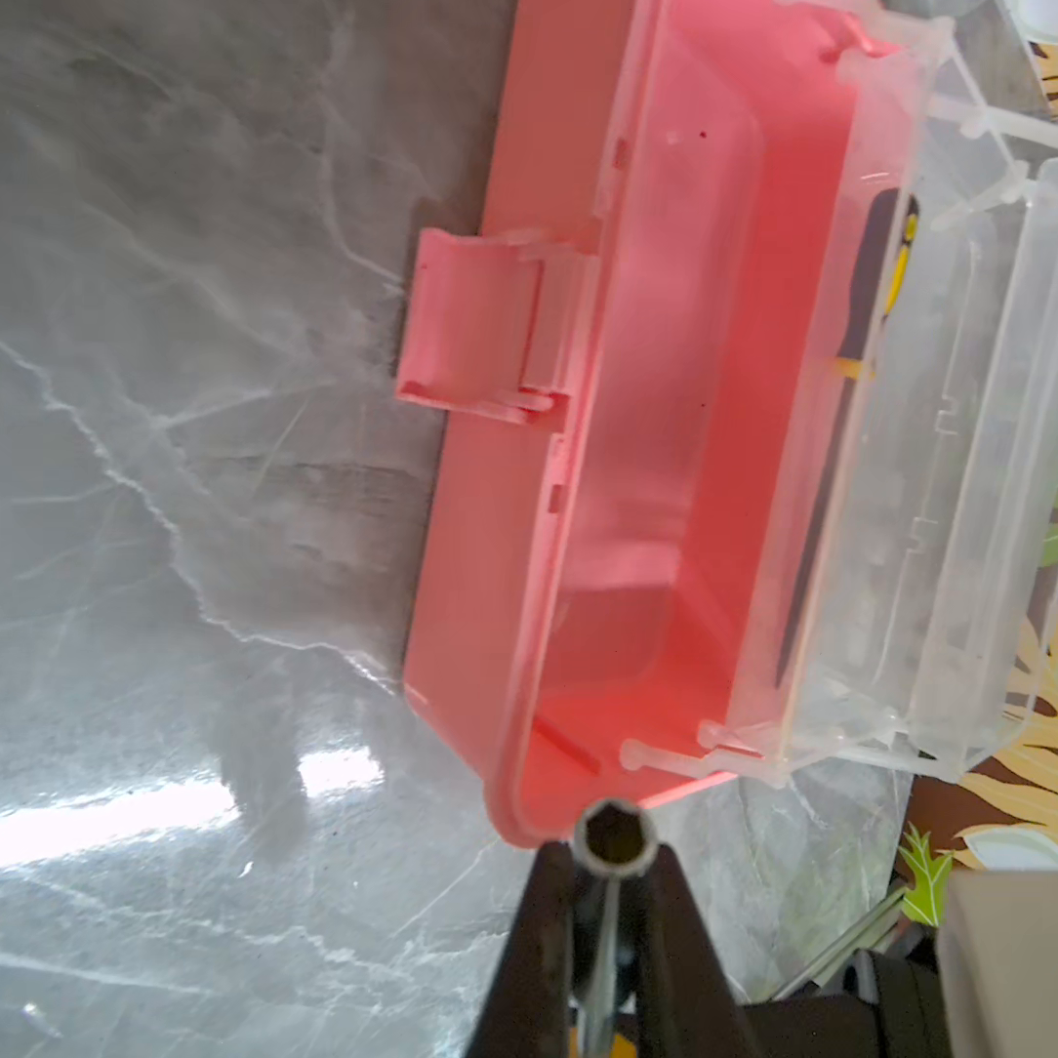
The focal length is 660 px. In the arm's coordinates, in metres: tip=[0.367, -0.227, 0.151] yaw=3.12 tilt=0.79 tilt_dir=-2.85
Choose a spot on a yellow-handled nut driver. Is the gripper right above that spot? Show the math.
Yellow-handled nut driver: pixel (608, 838)
Spot straight below the gripper: (258, 613)
Error right in the picture: about 0.000 m
Error up in the picture: about 0.010 m (as if seen from straight overhead; perspective puts the point's pixel below the landing spot)
Picture right, in the arm's axes = (cos(yaw), sin(yaw)) = (cos(3.12), sin(3.12)) = (-1.000, 0.022)
Picture up, in the arm's axes = (-sin(yaw), cos(yaw)) = (-0.022, -1.000)
Move = error right * picture right + error up * picture up = 0.000 * (-1.000, 0.022) + 0.010 * (-0.022, -1.000) = (0.000, -0.010) m
Goal = tip + move = (0.367, -0.227) + (0.000, -0.010) = (0.367, -0.237) m
Length of the move = sqrt(0.000^2 + (-0.010)^2) = 0.010 m
Lined up (within 0.02 m)? 0.010 < 0.02, so yes
